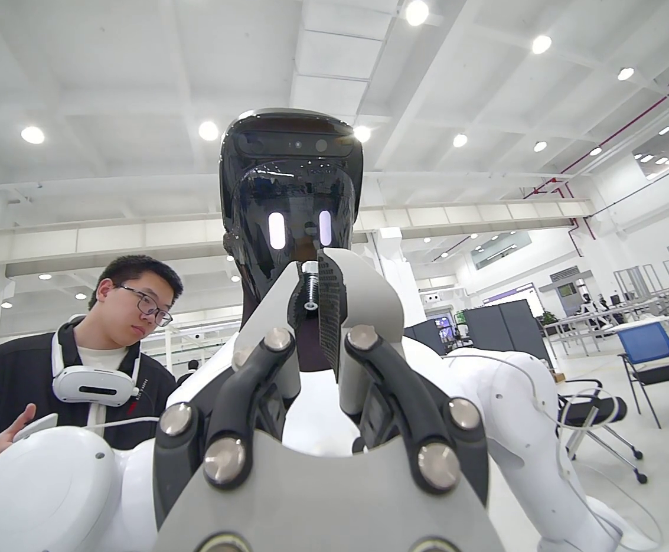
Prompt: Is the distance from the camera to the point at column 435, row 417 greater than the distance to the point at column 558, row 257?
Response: nope

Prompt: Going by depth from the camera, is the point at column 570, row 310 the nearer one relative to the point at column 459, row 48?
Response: nope

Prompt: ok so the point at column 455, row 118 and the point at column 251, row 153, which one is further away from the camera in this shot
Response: the point at column 455, row 118

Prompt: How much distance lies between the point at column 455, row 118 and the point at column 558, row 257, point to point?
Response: 4.49 m

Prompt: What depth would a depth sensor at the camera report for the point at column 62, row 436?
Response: 0.23 m

